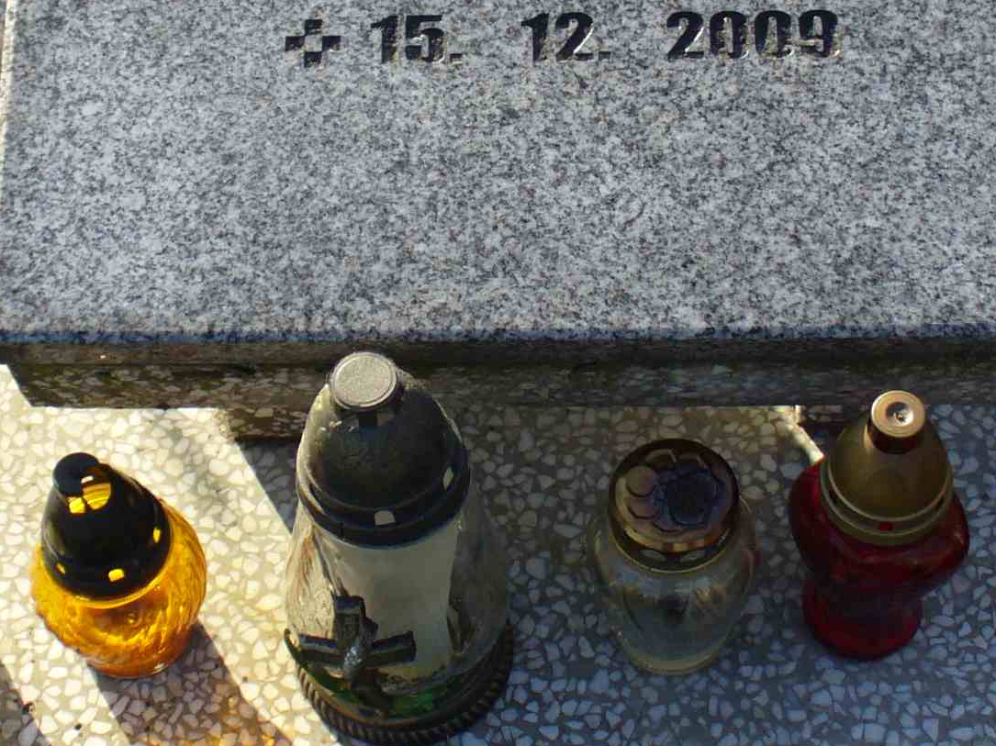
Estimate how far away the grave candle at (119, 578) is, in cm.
122.2
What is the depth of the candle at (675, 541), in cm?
123.9
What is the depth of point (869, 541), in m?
1.174
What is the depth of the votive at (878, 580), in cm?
124.0
